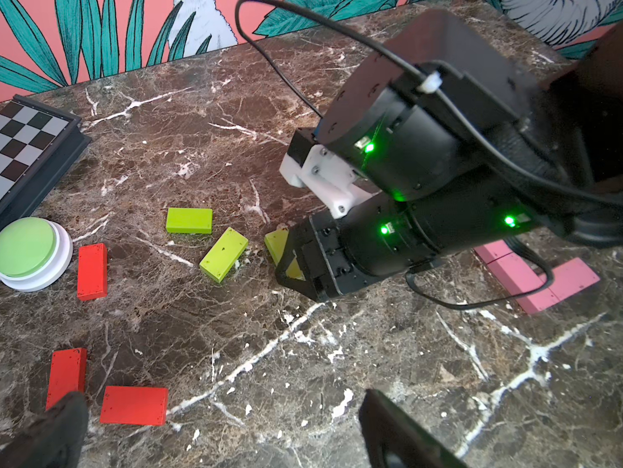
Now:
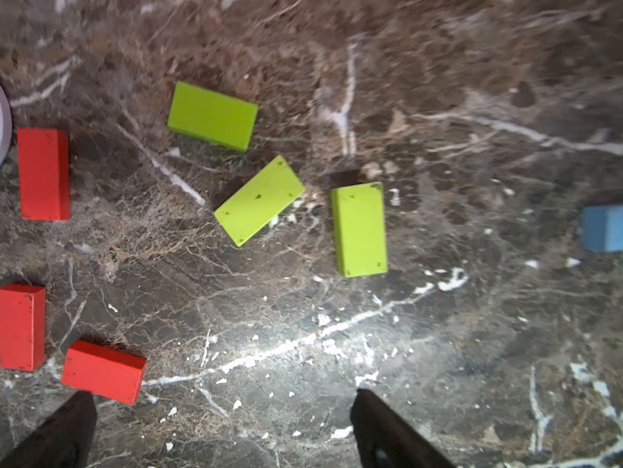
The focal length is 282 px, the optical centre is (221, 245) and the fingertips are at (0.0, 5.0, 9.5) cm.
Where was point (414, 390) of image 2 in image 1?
[373, 353]
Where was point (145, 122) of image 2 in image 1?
[152, 232]
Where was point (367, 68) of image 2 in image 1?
[261, 186]
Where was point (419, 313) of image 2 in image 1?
[346, 296]
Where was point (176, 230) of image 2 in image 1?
[177, 285]
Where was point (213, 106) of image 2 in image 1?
[188, 213]
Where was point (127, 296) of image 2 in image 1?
[148, 339]
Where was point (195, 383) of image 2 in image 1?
[210, 399]
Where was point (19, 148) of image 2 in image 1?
[78, 258]
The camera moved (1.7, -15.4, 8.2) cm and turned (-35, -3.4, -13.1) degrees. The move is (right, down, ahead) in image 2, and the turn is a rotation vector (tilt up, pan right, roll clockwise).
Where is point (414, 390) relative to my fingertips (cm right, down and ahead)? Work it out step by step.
In image 1: (373, 353)
Lens distortion: small
With the camera's turn undone = (373, 353) rotated by (35, 3.4, 13.1) degrees = (375, 209)
Shift in y = 209 - 390 = -181 px
Pixels from centre = 209 - 245 = -36 px
Depth = (focal length × move down - pixels from centre × move ahead) / shift = (282 × (-15.4) - (-36) × 8.2) / (-181) = (-4342.8 - (-295.2)) / (-181) = -4047.6 / (-181) = 22.4 cm
Right of the camera ≈ 15.4 cm
Down from the camera ≈ 10.8 cm
Offset = (right, down, depth) - fingertips = (15.4, 10.8, 22.4) - (0.0, 5.0, 9.5) = (15.4, 5.8, 12.9) cm
Is that point where the fingertips would close? no
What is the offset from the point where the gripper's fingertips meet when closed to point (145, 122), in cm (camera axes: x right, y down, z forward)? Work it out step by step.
In image 1: (152, 232)
Lens distortion: small
With the camera's turn undone = (152, 232) rotated by (35, 3.4, 13.1) degrees = (183, 11)
Shift in y = 11 - 122 = -111 px
Pixels from centre = 11 - 245 = -234 px
Depth = (focal length × move down - pixels from centre × move ahead) / shift = (282 × (-15.4) - (-234) × 8.2) / (-111) = (-4342.8 - (-1918.8)) / (-111) = -2424 / (-111) = 21.8 cm
Right of the camera ≈ -5.9 cm
Down from the camera ≈ -8.9 cm
Offset = (right, down, depth) - fingertips = (-5.9, -8.9, 21.8) - (0.0, 5.0, 9.5) = (-5.9, -13.9, 12.3) cm
Is that point where the fingertips would close? no
